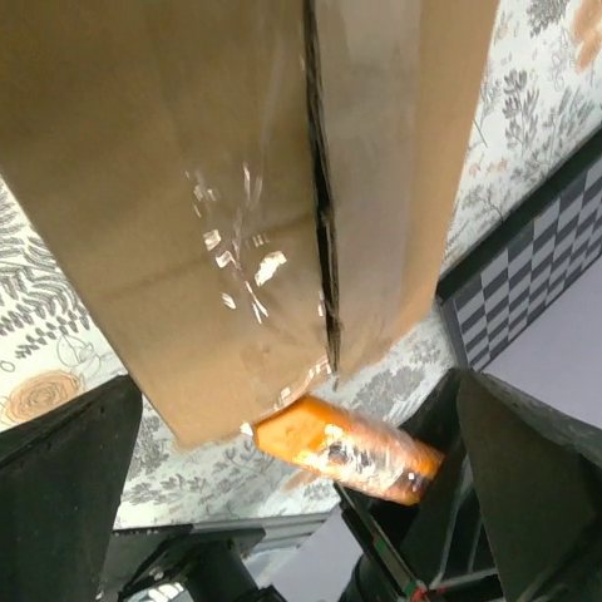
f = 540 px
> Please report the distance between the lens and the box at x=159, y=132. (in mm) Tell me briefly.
Roughly 79 millimeters.
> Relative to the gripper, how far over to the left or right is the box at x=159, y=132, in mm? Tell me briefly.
20 millimeters left or so.
